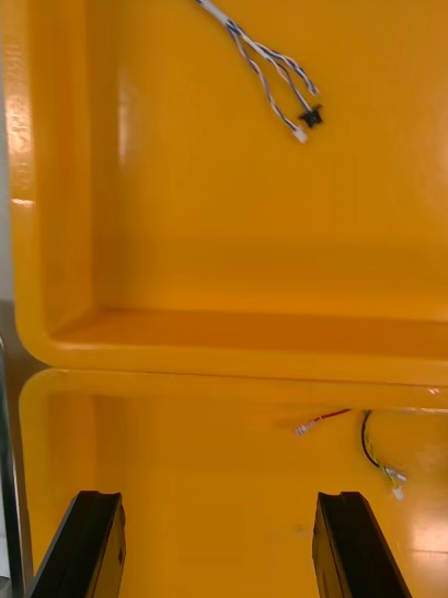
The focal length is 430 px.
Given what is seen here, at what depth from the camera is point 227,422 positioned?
310mm

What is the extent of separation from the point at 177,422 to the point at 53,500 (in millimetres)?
94

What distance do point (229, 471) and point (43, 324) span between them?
0.17 meters

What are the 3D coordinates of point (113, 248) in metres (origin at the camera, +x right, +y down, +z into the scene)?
(-0.075, -0.034, 0.291)

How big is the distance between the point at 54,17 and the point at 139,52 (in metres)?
0.05

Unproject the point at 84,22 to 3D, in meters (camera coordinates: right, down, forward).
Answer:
(-0.086, -0.170, 0.262)

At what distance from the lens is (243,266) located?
0.942ft

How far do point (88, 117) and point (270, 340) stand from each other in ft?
0.59

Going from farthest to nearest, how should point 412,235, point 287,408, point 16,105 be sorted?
point 287,408
point 412,235
point 16,105

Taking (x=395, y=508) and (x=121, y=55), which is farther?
(x=395, y=508)

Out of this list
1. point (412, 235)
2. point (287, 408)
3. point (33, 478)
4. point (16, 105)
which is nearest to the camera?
point (16, 105)

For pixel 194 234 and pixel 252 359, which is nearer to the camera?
pixel 252 359

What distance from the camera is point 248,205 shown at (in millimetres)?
279

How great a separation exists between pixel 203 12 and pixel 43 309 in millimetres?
200

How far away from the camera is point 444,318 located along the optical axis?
0.937ft

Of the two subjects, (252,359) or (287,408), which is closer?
(252,359)

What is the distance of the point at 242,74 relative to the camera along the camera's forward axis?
0.26 meters

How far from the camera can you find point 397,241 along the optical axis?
10.94 inches

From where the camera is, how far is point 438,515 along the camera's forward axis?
0.31 metres

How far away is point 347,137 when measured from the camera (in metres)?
0.27

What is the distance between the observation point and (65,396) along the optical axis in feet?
0.87

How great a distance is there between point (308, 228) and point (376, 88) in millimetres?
93

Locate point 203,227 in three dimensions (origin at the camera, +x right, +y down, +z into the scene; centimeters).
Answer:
(-1.4, -4.7, 28.4)
